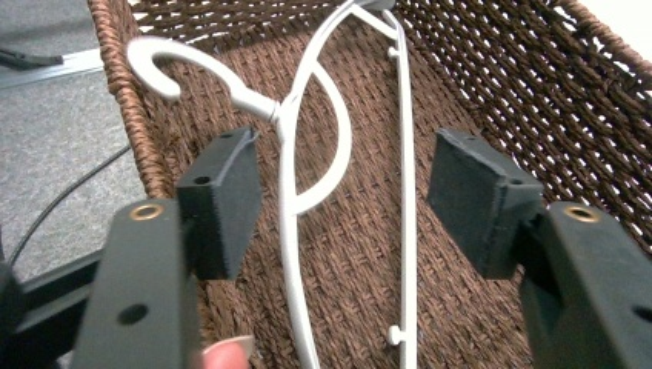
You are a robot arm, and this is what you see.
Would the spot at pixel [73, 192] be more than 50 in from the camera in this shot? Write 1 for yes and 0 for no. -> 0
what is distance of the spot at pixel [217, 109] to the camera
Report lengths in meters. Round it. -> 0.26 m
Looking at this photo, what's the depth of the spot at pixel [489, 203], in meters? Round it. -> 0.08 m
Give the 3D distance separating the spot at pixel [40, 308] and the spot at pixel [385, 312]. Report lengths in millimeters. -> 183 mm
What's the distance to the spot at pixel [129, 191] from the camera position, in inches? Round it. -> 36 in
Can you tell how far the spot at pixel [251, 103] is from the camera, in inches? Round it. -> 7 in
